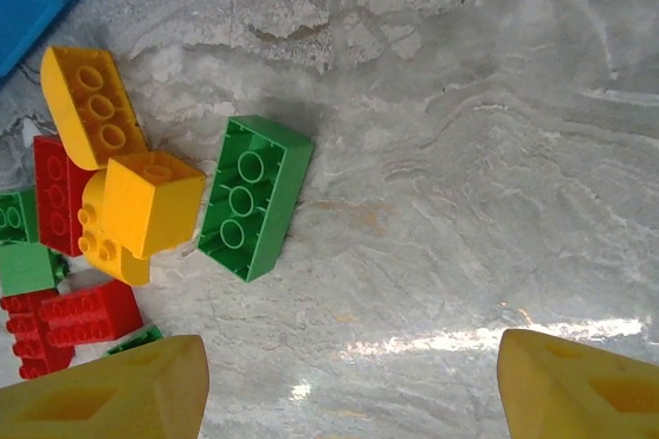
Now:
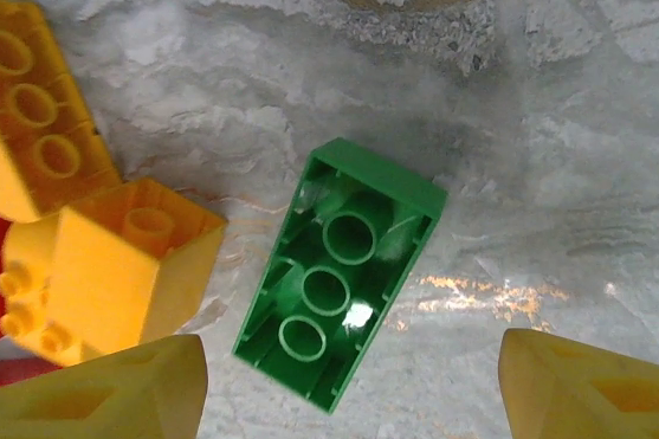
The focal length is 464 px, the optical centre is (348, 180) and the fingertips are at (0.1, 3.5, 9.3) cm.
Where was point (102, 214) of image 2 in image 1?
[130, 164]
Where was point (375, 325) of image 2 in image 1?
[265, 219]
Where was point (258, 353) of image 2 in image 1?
[211, 248]
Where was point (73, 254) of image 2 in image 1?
[114, 186]
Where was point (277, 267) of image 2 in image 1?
[217, 189]
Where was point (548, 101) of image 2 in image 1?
[363, 85]
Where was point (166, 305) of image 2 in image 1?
[163, 222]
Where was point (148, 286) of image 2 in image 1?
[150, 202]
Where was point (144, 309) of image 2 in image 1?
[147, 217]
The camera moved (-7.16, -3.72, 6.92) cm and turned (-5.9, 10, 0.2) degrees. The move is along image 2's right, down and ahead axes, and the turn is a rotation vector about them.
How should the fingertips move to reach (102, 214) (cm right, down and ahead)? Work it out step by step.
Match in image 1: (130, 164)
Lens distortion: small
Without the rotation = (130, 164) rotated by (5.9, -10, -0.2) degrees = (18, 112)
Shift in y = 112 - 214 = -102 px
Pixels from centre = 112 - 180 = -68 px
Depth = (focal length * move down - pixels from centre * move ahead) / shift = (464 * (-3.72) - (-68) * 6.92) / (-102) = (-1726.08 - (-470.56)) / (-102) = -1255.52 / (-102) = 12.3 cm
Right of the camera = (x - centre x) * depth / focal length = (102 - 348) * 12.3 / 464 = -6.5 cm
Down from the camera = (y - centre y) * depth / focal length = (214 - 180) * 12.3 / 464 = 0.9 cm
From the fingertips = (right, down, depth) - fingertips = (-6.5, 0.9, 12.3) - (0.1, 3.5, 9.3) = (-6.6, -2.6, 3.0) cm
Between the fingers? no
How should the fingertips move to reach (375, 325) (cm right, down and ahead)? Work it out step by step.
Match in image 1: (265, 219)
Lens distortion: small
Without the rotation = (265, 219) rotated by (5.9, -10, -0.2) degrees = (178, 172)
Shift in x = 178 - 375 = -197 px
Pixels from centre = 178 - 348 = -170 px
Depth = (focal length * move right - pixels from centre * move ahead) / shift = (464 * (-7.16) - (-170) * 6.92) / (-197) = (-3322.24 - (-1176.4)) / (-197) = -2145.84 / (-197) = 10.9 cm
Right of the camera = (x - centre x) * depth / focal length = (375 - 348) * 10.9 / 464 = 0.6 cm
Down from the camera = (y - centre y) * depth / focal length = (325 - 180) * 10.9 / 464 = 3.4 cm
From the fingertips = (right, down, depth) - fingertips = (0.6, 3.4, 10.9) - (0.1, 3.5, 9.3) = (0.5, -0.1, 1.6) cm
Between the fingers? maybe
